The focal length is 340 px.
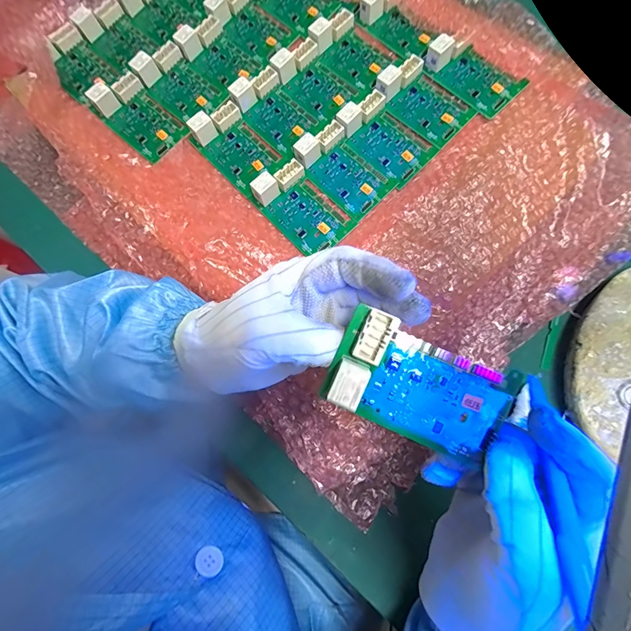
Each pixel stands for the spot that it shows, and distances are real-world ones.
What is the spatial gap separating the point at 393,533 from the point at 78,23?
24.41 inches

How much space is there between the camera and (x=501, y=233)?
12.80 inches

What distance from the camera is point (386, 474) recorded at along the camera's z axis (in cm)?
29.5

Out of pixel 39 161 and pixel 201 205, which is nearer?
pixel 201 205

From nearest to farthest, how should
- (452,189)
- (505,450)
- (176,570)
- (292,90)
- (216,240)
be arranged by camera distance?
(505,450)
(176,570)
(216,240)
(452,189)
(292,90)

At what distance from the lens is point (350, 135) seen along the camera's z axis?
0.35 metres

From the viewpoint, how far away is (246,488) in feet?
1.27

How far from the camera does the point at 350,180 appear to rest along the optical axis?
1.125 ft

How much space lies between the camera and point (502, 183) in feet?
1.09

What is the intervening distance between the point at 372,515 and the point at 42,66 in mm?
531

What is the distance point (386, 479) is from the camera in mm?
294

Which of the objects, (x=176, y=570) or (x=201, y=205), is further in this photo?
(x=201, y=205)

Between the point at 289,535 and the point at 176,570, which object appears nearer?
the point at 176,570

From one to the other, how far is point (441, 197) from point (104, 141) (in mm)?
356

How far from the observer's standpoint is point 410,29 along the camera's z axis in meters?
0.38

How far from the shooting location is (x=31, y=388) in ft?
0.86

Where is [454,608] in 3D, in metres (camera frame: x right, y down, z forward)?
(0.077, 0.162, 0.187)

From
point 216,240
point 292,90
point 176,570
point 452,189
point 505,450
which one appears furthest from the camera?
point 292,90

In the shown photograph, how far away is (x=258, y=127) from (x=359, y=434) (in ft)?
1.08

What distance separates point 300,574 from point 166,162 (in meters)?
0.47

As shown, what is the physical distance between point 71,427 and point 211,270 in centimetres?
16.8

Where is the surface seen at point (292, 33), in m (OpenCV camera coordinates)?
(-0.027, -0.327, 0.392)

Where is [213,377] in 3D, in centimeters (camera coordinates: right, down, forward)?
(-6.6, 4.0, 21.9)
